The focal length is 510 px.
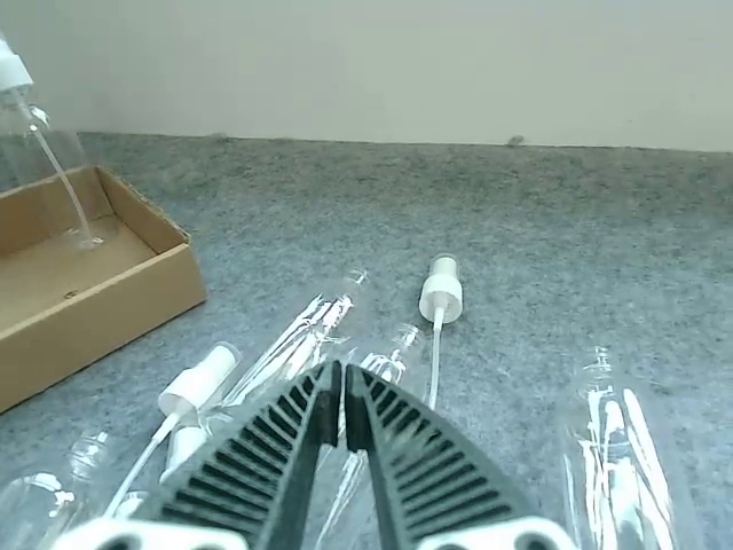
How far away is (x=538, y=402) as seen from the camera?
0.238 metres

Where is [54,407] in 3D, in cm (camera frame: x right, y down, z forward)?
(-15.9, 6.4, 25.3)

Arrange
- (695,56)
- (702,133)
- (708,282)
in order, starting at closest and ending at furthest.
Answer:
1. (708,282)
2. (695,56)
3. (702,133)

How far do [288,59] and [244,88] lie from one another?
51 millimetres

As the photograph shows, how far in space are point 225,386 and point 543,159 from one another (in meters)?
0.292

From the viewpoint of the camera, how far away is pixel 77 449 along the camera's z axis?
23.4 centimetres

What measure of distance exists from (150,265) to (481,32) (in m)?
0.285

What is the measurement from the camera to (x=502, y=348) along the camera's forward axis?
0.264 m

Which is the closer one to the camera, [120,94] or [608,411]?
[608,411]

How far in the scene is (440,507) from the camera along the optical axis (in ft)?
0.268

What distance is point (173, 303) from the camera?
0.945ft

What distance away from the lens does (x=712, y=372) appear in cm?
24.5

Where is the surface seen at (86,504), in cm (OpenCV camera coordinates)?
(-12.1, 9.5, 21.3)

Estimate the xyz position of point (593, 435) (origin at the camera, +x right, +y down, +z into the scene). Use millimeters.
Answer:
(92, 69, 223)

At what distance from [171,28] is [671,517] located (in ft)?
1.548

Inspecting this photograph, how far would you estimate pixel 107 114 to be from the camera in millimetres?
496

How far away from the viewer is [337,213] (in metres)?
0.370

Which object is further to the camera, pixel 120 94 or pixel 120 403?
pixel 120 94

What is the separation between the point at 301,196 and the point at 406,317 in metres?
0.154

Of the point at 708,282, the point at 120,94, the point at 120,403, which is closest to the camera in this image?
the point at 120,403

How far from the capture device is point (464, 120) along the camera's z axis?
1.403ft

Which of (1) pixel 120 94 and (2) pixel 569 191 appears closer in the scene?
(2) pixel 569 191

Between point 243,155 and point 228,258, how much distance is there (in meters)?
0.147
